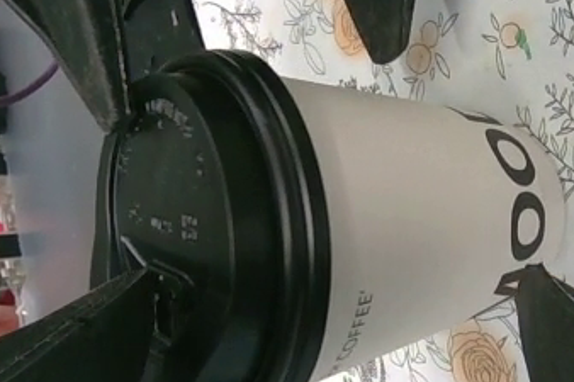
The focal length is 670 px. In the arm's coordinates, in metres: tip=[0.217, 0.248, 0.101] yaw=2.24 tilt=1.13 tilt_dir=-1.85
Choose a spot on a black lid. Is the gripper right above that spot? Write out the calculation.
Black lid: at (211, 184)
Going straight down, the gripper lands at: (335, 286)
Gap right in the picture ≈ -0.001 m
Gap up in the picture ≈ 0.023 m
Picture right, in the arm's axes = (cos(yaw), sin(yaw)) = (cos(2.24), sin(2.24)) = (-0.620, 0.784)
Picture up, in the arm's axes = (-sin(yaw), cos(yaw)) = (-0.784, -0.620)
Move = gap right × picture right + gap up × picture up = -0.001 × (-0.620, 0.784) + 0.023 × (-0.784, -0.620) = (-0.017, -0.015) m
Target = tip + move = (0.217, 0.248) + (-0.017, -0.015) = (0.200, 0.233) m
Distance to move = √((-0.017)² + (-0.015)²) = 0.023 m
Lined up (within 0.02 m)? 0.023 ≥ 0.02, so no
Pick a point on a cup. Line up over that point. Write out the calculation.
Cup: at (320, 226)
Going straight down, the gripper lands at: (335, 286)
Gap right in the picture ≈ 0.013 m (measured parallel to the ground, though from here the point appears left of the landing spot)
Gap up in the picture ≈ 0.015 m
Picture right, in the arm's axes = (cos(yaw), sin(yaw)) = (cos(2.24), sin(2.24)) = (-0.620, 0.784)
Picture up, in the arm's axes = (-sin(yaw), cos(yaw)) = (-0.784, -0.620)
Move = gap right × picture right + gap up × picture up = 0.013 × (-0.620, 0.784) + 0.015 × (-0.784, -0.620) = (-0.020, 0.001) m
Target = tip + move = (0.217, 0.248) + (-0.020, 0.001) = (0.197, 0.249) m
Distance to move = √((-0.020)² + 0.001²) = 0.02002 m
Already lined up (within 0.02 m)? 0.02002 ≥ 0.02, so no
